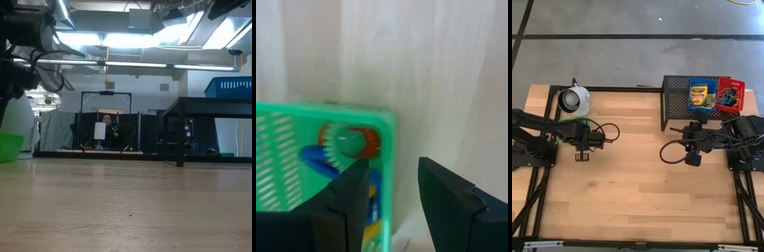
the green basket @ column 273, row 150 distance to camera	7.2 inches.
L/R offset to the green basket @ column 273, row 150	Left 3.6 inches.
